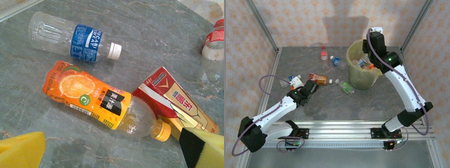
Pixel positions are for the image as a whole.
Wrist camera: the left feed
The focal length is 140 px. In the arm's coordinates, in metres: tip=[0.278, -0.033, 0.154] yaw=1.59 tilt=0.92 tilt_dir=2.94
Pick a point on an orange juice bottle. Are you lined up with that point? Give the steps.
Orange juice bottle: at (94, 101)
Going straight down, the gripper lands at: (88, 143)
Gap right in the image ≈ -0.001 m
Gap up in the image ≈ 0.053 m
Image right, in the arm's axes = (cos(yaw), sin(yaw)) = (cos(1.59), sin(1.59)) = (-0.019, 1.000)
Image up, in the arm's axes = (-sin(yaw), cos(yaw)) = (-1.000, -0.019)
Move = gap right × image right + gap up × image up = -0.001 × (-0.019, 1.000) + 0.053 × (-1.000, -0.019) = (-0.053, -0.002) m
New position = tip + move = (0.278, -0.033) + (-0.053, -0.002) = (0.225, -0.035) m
Distance to move = √((-0.053)² + (-0.002)²) = 0.053 m
Lined up (within 0.02 m)? 0.053 ≥ 0.02, so no
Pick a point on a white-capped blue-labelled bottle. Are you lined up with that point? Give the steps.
White-capped blue-labelled bottle: at (77, 38)
Going straight down, the gripper lands at: (88, 143)
Gap right in the image ≈ -0.036 m
Gap up in the image ≈ 0.160 m
Image right, in the arm's axes = (cos(yaw), sin(yaw)) = (cos(1.59), sin(1.59)) = (-0.019, 1.000)
Image up, in the arm's axes = (-sin(yaw), cos(yaw)) = (-1.000, -0.019)
Move = gap right × image right + gap up × image up = -0.036 × (-0.019, 1.000) + 0.160 × (-1.000, -0.019) = (-0.159, -0.039) m
New position = tip + move = (0.278, -0.033) + (-0.159, -0.039) = (0.119, -0.072) m
Distance to move = √((-0.159)² + (-0.039)²) = 0.164 m
Lined up (within 0.02 m)? 0.164 ≥ 0.02, so no
